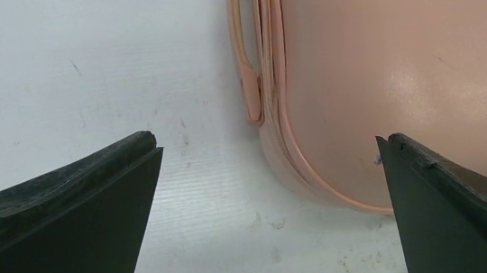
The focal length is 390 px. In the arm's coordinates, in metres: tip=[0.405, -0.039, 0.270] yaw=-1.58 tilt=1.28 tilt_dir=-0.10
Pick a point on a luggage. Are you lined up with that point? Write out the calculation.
Luggage: at (459, 0)
Where the gripper would land if lowered straight down: (205, 207)
Offset right in the picture: about 0.132 m
Offset up in the picture: about 0.112 m
Picture right, in the arm's axes = (cos(yaw), sin(yaw)) = (cos(-1.58), sin(-1.58)) = (-0.009, -1.000)
Picture up, in the arm's axes = (-sin(yaw), cos(yaw)) = (1.000, -0.009)
Move = offset right * picture right + offset up * picture up = 0.132 * (-0.009, -1.000) + 0.112 * (1.000, -0.009) = (0.111, -0.133) m
New position = tip + move = (0.405, -0.039) + (0.111, -0.133) = (0.516, -0.172) m
Distance to move = sqrt(0.111^2 + (-0.133)^2) = 0.173 m
Lined up (within 0.02 m)? 0.173 >= 0.02, so no
